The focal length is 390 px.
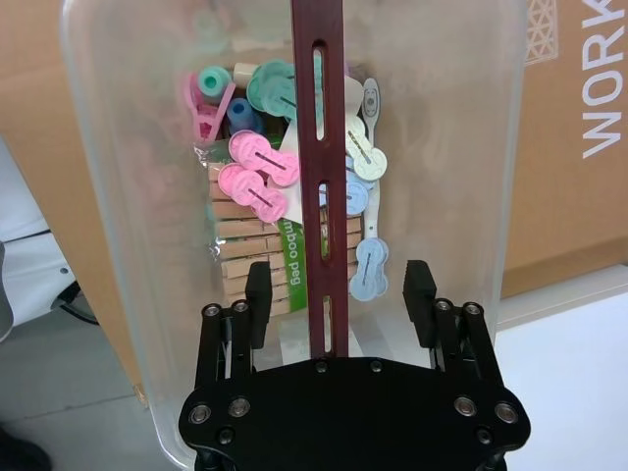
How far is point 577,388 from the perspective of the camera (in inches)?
15.92

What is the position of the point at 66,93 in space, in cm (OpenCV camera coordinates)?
(-18.9, -11.0, 29.4)

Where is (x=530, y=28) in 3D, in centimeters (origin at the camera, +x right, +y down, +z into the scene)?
(18.3, -17.3, 31.9)

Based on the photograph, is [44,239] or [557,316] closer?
[557,316]

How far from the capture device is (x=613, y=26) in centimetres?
32.6

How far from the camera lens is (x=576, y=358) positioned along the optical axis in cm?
39.2

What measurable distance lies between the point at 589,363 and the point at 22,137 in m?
0.565

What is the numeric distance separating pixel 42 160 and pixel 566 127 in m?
0.453

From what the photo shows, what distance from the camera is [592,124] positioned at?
0.352 metres

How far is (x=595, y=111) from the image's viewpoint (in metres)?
0.348

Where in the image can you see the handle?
(316, 147)

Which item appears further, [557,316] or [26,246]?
[26,246]

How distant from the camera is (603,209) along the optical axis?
15.04 inches

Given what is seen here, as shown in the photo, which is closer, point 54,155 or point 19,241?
point 54,155

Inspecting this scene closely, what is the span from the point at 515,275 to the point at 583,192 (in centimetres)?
10.2

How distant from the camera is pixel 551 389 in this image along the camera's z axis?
401mm

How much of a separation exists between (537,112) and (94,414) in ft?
3.712

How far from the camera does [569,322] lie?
377mm
